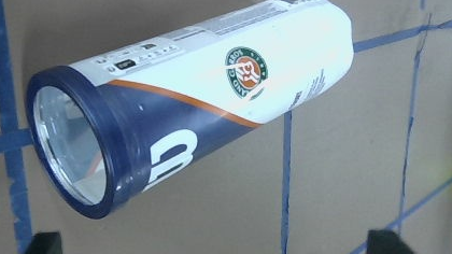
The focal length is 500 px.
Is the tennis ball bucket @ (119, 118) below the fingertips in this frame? No
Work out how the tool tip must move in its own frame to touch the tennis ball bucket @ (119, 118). 0.038 m to the left, then 0.024 m up, then 0.066 m forward
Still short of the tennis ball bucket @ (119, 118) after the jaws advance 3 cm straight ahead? Yes
